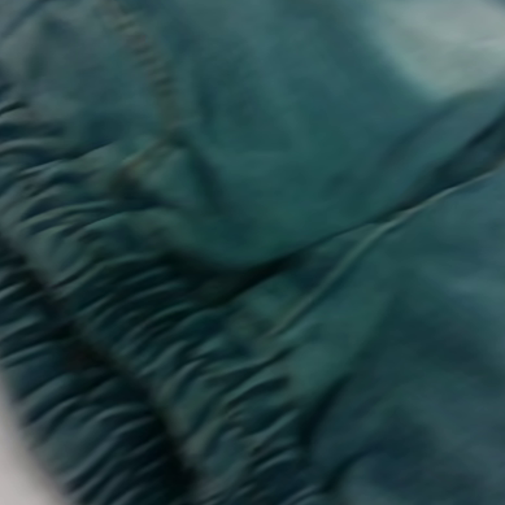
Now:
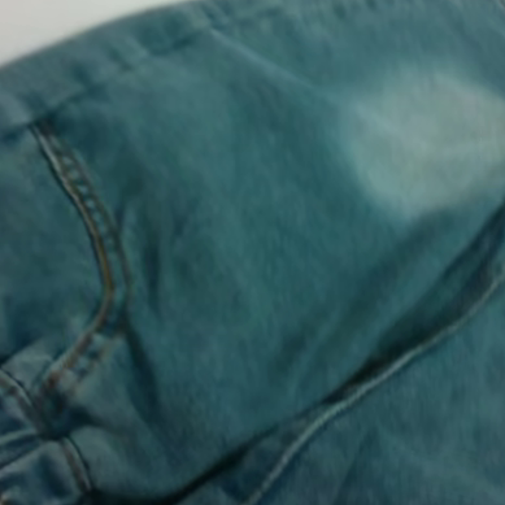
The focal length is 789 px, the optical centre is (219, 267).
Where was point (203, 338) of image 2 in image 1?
[256, 160]
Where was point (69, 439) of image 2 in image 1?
[144, 212]
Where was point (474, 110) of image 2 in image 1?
[496, 24]
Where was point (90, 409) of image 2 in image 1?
[160, 193]
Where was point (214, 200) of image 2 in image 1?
[259, 61]
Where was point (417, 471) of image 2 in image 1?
[460, 279]
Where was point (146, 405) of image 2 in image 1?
[209, 199]
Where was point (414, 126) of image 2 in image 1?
[440, 28]
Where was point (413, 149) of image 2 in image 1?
[440, 44]
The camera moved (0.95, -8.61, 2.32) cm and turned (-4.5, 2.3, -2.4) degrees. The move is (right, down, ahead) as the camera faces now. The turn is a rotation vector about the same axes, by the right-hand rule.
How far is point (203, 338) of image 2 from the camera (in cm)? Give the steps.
Match in image 1: (256, 160)
Lens distortion: small
Without the rotation = (256, 160) rotated by (4.5, -2.3, 2.4) degrees = (230, 97)
Disparity in y = 97 - 338 = -241 px
Pixels from centre = 97 - 267 = -170 px
Depth = (focal length · move down - pixels from centre · move ahead) / disparity = (789 · (-8.61) - (-170) · 2.32) / (-241) = (-6793.29 - (-394.4)) / (-241) = -6398.89 / (-241) = 26.6 cm
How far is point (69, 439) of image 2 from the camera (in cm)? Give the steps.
Match in image 1: (144, 212)
Lens distortion: small
Without the rotation = (144, 212) rotated by (4.5, -2.3, 2.4) degrees = (115, 145)
Disparity in y = 145 - 439 = -294 px
Pixels from centre = 145 - 267 = -122 px
Depth = (focal length · move down - pixels from centre · move ahead) / disparity = (789 · (-8.61) - (-122) · 2.32) / (-294) = (-6793.29 - (-283.04)) / (-294) = -6510.25 / (-294) = 22.1 cm
